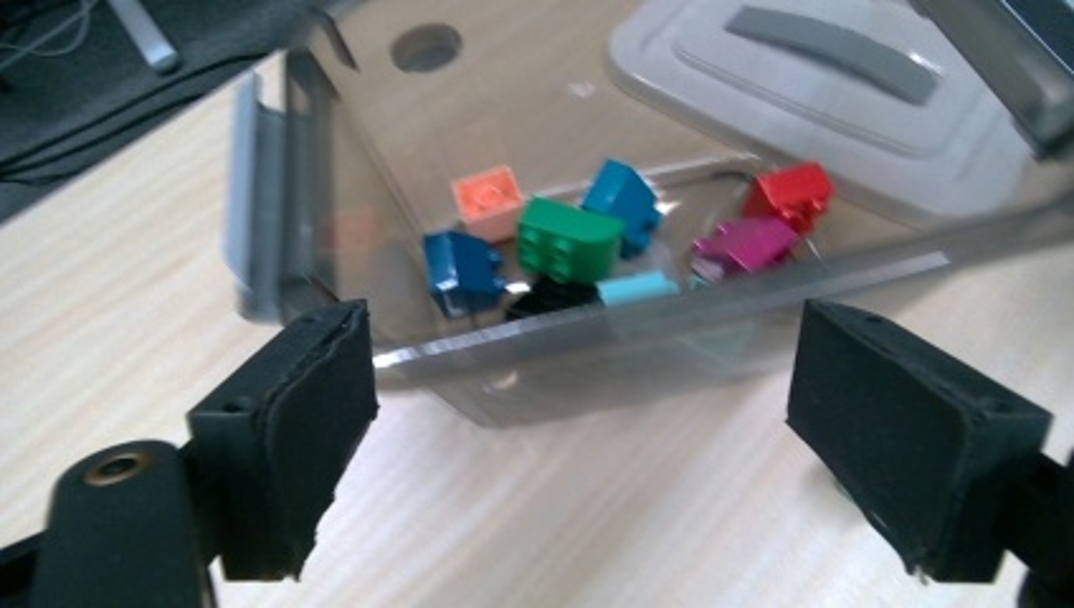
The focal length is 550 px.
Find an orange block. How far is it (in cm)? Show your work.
Position in the image: (487, 191)
Endpoints: (481, 175), (502, 238)
Size in the image = sqrt((502 - 481)**2 + (238 - 175)**2) = 66 px
Physical size ~ 3.5 cm
Depth = focal length * physical size / size in the image = 550 * 3.5 / 66 = 29.2 cm
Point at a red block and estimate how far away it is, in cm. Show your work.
Position in the image: (789, 196)
Endpoints: (757, 182), (827, 204)
Size in the image = sqrt((827 - 757)**2 + (204 - 182)**2) = 73 px
Physical size ~ 3.4 cm
Depth = focal length * physical size / size in the image = 550 * 3.4 / 73 = 25.6 cm
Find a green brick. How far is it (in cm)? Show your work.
Position in the image: (568, 236)
Endpoints: (519, 231), (614, 257)
Size in the image = sqrt((614 - 519)**2 + (257 - 231)**2) = 98 px
Physical size ~ 4.5 cm
Depth = focal length * physical size / size in the image = 550 * 4.5 / 98 = 25.3 cm
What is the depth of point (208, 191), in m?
0.339
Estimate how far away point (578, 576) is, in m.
0.224
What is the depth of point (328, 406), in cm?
7.9
